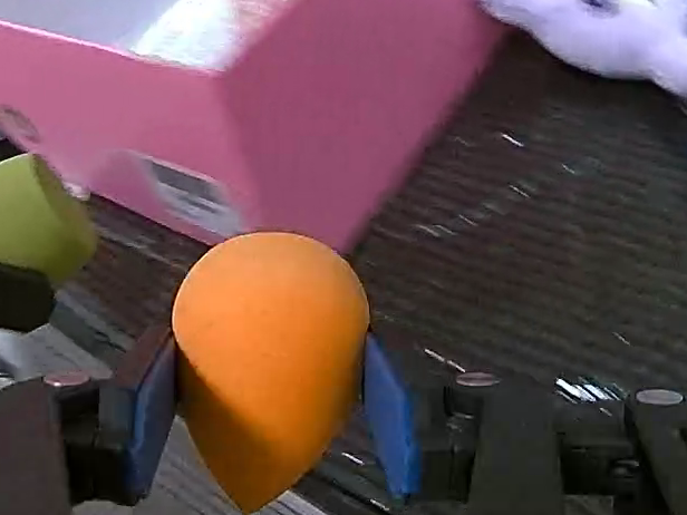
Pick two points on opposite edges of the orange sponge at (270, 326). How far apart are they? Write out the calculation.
Physical size ≈ 4.3 cm
Opposite edges: (261, 233), (287, 490)
Size in pixels = √((287 - 261)² + (490 - 233)²) = 258 px
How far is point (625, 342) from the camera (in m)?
0.26
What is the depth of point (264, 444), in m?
0.12
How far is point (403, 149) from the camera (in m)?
0.35
